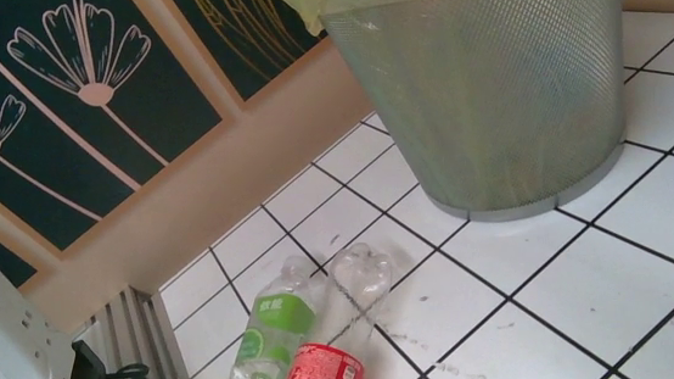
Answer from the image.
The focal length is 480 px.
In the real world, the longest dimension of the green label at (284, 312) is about 5.8 cm.
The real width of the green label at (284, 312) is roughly 3.6 cm.
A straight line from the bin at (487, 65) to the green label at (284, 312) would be 27.7 cm long.
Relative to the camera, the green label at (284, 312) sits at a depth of 46.6 cm.
